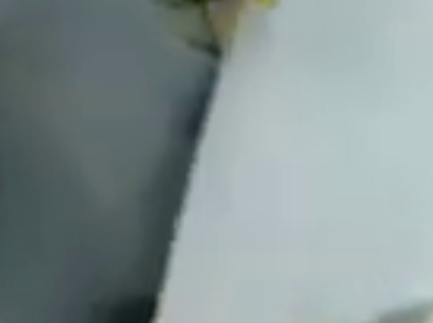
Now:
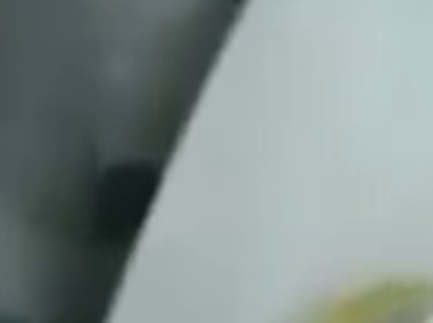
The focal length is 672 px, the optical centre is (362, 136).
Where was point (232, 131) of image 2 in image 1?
[204, 256]
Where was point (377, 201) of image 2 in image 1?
[323, 287]
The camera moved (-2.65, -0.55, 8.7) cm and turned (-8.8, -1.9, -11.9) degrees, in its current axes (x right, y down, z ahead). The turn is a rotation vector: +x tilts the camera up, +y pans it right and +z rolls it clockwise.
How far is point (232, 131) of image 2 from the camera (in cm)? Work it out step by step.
Match in image 1: (204, 256)
Lens distortion: too large to triangulate
Depth by eye ≈ 28.1 cm
